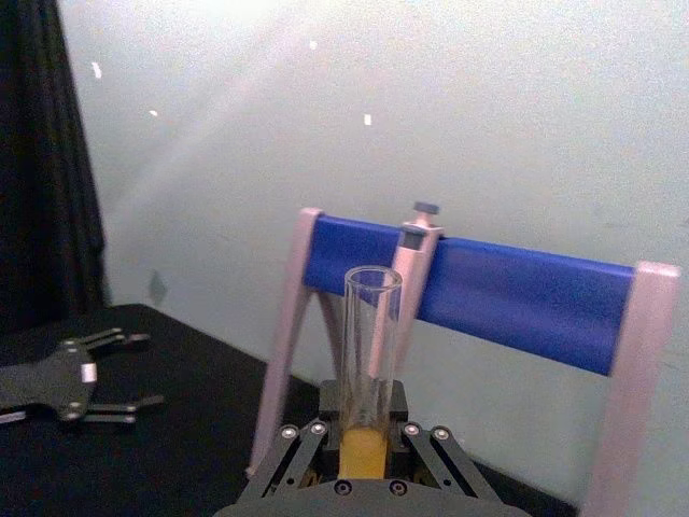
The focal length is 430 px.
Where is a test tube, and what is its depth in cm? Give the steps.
Position in the image: (377, 368)
Endpoints: (342, 370), (392, 374)
Apparent size = √((392 − 342)² + (374 − 370)²) = 50 px
Real size ≈ 1.6 cm
Depth = focal length × real size / apparent size = 430 × 1.6 / 50 = 13.8 cm
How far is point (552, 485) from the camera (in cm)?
42.1
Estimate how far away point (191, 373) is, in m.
0.617
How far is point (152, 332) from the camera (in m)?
0.743
